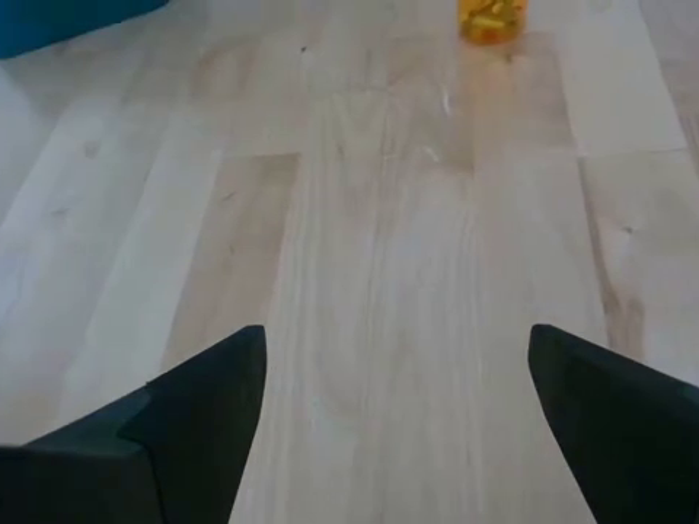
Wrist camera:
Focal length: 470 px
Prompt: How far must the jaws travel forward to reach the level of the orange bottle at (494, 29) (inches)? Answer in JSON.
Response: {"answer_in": 8.0}

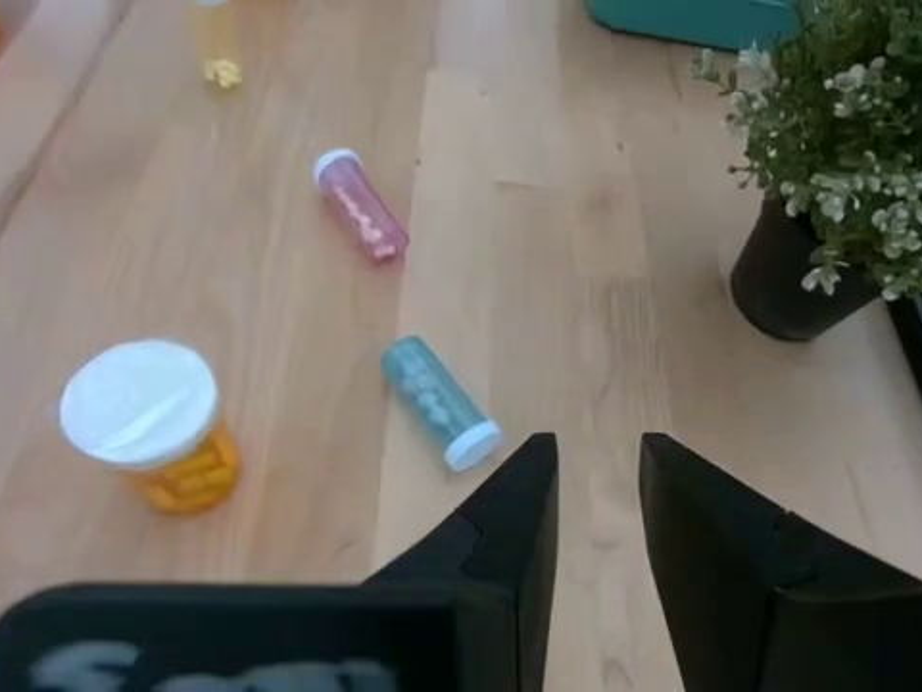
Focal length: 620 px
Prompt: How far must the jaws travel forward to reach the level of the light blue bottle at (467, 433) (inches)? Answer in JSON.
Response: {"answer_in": 5.4}

